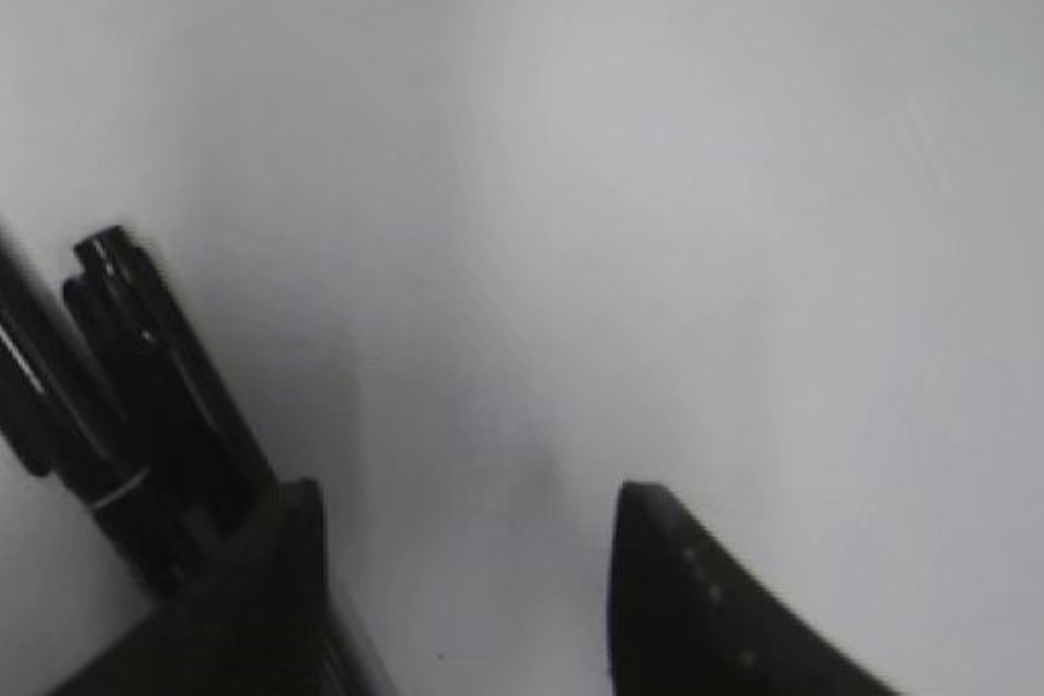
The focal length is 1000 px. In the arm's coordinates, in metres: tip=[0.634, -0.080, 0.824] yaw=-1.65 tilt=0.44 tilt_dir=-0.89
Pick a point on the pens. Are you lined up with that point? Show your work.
Pens: pixel (142, 373)
Going straight down, the gripper lands at: (367, 480)
Gap right in the image ≈ -0.036 m
Gap up in the image ≈ 0.019 m
Image right, in the arm's axes = (cos(yaw), sin(yaw)) = (cos(-1.65), sin(-1.65)) = (-0.079, -0.997)
Image up, in the arm's axes = (-sin(yaw), cos(yaw)) = (0.997, -0.079)
Move = gap right · image right + gap up · image up = -0.036 · (-0.079, -0.997) + 0.019 · (0.997, -0.079) = (0.022, 0.034) m
Goal = tip + move = (0.634, -0.080) + (0.022, 0.034) = (0.656, -0.046) m
Length of the move = √(0.022² + 0.034²) = 0.040 m
Lined up (within 0.02 m)? 0.040 ≥ 0.02, so no
